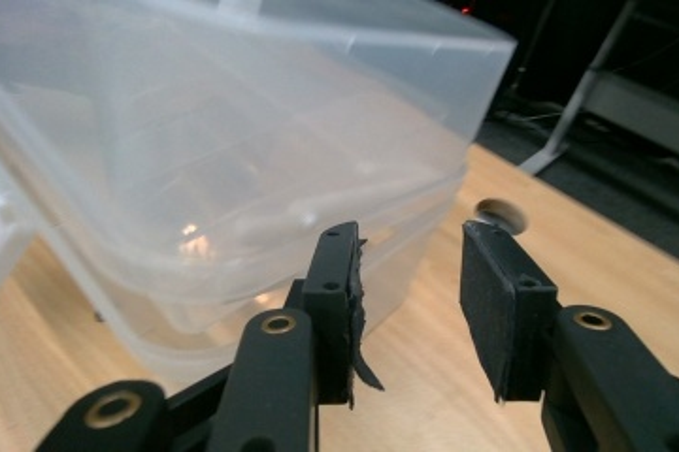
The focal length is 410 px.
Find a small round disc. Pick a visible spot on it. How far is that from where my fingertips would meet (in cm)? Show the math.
Where the fingertips would meet: at (410, 249), depth ≈ 11.2 cm
Small round disc: at (502, 215), depth ≈ 39.0 cm
Forward = object depth − fingertip depth = 39.0 − 11.2 = 27.8 cm
Right of the fingertips ≈ 10.9 cm
Down from the fingertips ≈ -1.6 cm
Straight-line distance = √(forward² + right² + down²) = √(27.8² + 10.9² + (-1.6)²) = 29.9 cm
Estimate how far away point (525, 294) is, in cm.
7.1
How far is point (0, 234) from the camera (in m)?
0.184
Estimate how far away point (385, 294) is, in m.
0.262
